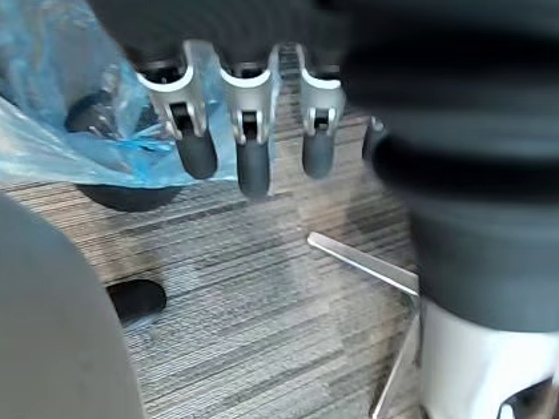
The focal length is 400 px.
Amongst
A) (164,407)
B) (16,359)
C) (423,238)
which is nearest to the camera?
(423,238)

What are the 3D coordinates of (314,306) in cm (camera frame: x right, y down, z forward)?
(5.9, 15.9, 64.3)

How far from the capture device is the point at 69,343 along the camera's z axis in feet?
0.47

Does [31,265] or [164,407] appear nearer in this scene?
[31,265]

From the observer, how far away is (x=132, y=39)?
0.277ft

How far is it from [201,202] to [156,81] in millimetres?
494

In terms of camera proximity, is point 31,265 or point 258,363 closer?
point 31,265

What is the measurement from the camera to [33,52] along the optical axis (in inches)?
15.38

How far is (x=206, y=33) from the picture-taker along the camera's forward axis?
3.05 inches

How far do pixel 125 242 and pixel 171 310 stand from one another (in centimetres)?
11.2

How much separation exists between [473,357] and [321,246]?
1.935 feet

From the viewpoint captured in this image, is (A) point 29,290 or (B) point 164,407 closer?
(A) point 29,290

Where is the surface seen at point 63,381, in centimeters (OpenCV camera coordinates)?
(-7.2, 5.8, 13.3)

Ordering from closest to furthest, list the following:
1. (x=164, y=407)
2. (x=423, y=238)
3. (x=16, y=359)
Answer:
1. (x=423, y=238)
2. (x=16, y=359)
3. (x=164, y=407)

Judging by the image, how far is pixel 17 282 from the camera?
0.468ft

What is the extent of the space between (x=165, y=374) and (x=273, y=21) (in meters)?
0.56

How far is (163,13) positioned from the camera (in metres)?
0.07

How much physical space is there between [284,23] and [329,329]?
62.2cm

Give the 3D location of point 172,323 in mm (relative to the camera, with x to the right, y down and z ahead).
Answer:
(-150, 161, 557)

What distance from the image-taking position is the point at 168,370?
540mm

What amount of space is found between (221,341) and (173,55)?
0.52 metres

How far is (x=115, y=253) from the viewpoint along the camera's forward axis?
55.2cm

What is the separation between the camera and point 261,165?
0.550 feet
